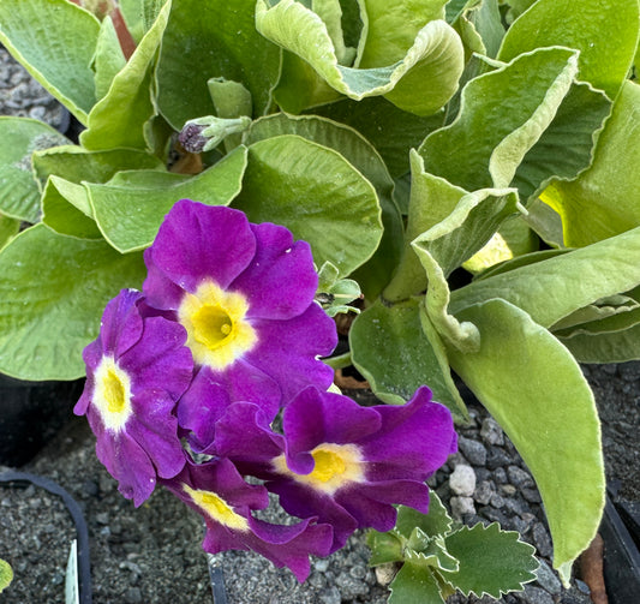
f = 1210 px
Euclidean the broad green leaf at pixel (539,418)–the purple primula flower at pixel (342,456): 0.029 metres
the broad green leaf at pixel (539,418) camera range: 0.175 metres
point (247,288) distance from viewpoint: 0.182 metres
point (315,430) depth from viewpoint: 0.164 metres
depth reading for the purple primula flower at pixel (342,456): 0.173 metres
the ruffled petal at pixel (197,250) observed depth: 0.179 metres
